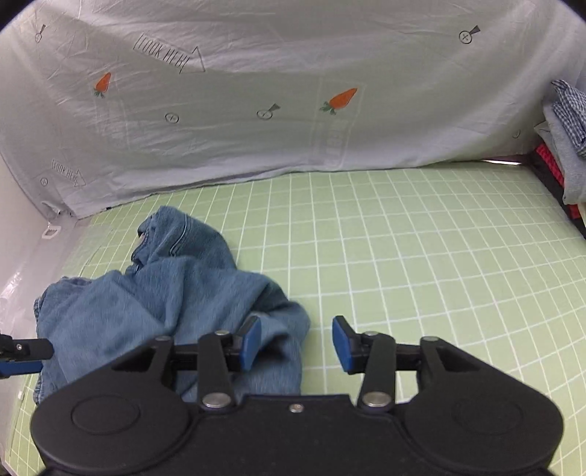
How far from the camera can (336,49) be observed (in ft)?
1.083

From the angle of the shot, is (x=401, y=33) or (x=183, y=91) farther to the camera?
(x=183, y=91)

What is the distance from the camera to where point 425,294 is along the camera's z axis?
0.303 m

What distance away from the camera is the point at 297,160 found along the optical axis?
0.515 meters

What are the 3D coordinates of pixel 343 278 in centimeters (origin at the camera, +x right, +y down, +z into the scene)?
(5.4, 3.0, 33.4)

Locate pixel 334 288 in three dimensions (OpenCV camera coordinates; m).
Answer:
(0.042, 0.041, 0.326)

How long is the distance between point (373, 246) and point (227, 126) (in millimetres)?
341

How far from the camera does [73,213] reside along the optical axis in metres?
0.555

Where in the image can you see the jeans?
[165, 293]

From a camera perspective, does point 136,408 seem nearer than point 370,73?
Yes

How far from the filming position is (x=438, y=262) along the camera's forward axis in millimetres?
333

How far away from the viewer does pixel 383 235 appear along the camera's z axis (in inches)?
14.89

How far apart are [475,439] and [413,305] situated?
0.277m

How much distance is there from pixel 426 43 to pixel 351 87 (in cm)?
15.3

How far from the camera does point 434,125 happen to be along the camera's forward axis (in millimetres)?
431

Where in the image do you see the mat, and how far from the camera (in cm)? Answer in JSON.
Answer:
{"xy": [421, 256], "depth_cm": 34.3}

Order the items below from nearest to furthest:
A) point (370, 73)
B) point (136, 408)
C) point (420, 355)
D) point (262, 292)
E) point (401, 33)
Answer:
point (136, 408) → point (420, 355) → point (262, 292) → point (401, 33) → point (370, 73)

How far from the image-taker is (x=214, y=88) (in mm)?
387

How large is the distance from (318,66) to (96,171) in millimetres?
567
